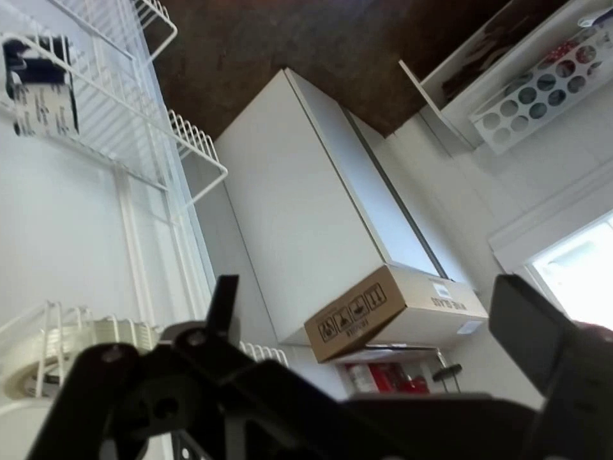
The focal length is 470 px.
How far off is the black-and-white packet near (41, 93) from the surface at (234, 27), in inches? roughly 35.6 inches
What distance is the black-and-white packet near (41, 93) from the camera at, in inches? Maybe 18.7 inches.
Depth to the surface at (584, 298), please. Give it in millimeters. Depth: 1359 millimeters.
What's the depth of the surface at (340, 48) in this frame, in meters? I'd say 1.427 meters.
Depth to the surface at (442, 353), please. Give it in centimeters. Depth: 137.5 centimeters.
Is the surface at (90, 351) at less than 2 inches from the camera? Nope
